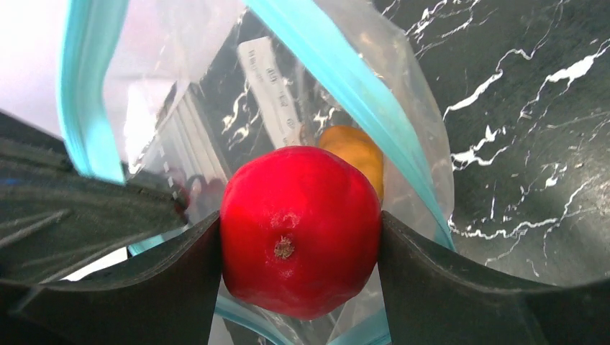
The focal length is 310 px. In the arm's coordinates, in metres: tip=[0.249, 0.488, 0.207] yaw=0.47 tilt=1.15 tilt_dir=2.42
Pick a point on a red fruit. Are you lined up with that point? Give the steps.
Red fruit: at (301, 208)
Spot straight below the gripper: (426, 215)
Offset right in the picture ≈ 0.029 m, ignoring height (the point only appears left of the landing spot because of the viewpoint)
Offset up in the picture ≈ 0.002 m
Picture right, in the arm's axes = (cos(yaw), sin(yaw)) = (cos(0.47), sin(0.47)) = (0.892, 0.453)
Picture up, in the arm's axes = (-sin(yaw), cos(yaw)) = (-0.453, 0.892)
Move = offset right * picture right + offset up * picture up = 0.029 * (0.892, 0.453) + 0.002 * (-0.453, 0.892) = (0.025, 0.015) m
Target = tip + move = (0.249, 0.488) + (0.025, 0.015) = (0.274, 0.503) m
Distance to move = sqrt(0.025^2 + 0.015^2) = 0.029 m
Lined up (within 0.02 m)? 0.029 >= 0.02, so no
